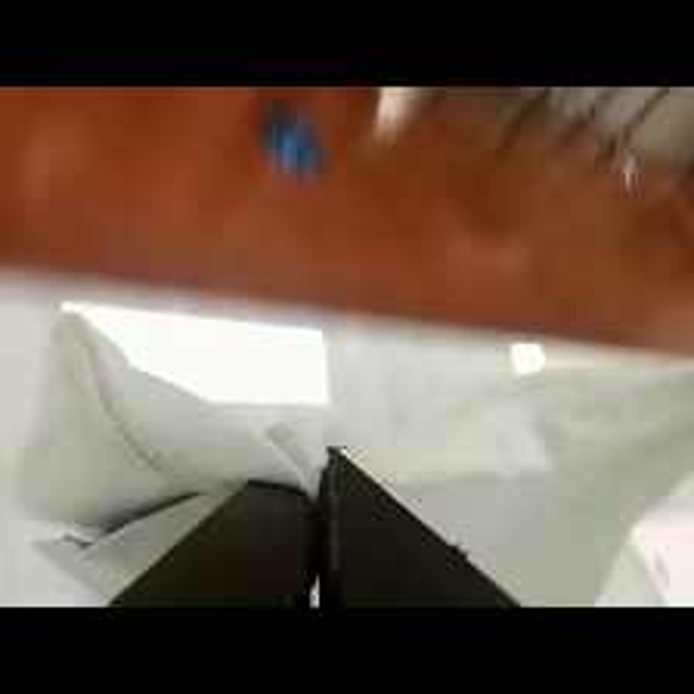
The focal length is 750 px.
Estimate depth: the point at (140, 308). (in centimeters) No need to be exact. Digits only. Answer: 74
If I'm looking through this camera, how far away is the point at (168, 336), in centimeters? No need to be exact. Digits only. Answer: 73
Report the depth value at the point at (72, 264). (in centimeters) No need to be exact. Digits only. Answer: 73
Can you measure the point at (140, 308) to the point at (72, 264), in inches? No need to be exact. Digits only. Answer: 3
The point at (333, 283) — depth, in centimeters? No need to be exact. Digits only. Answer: 93
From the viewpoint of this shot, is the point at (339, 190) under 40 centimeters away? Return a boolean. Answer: False
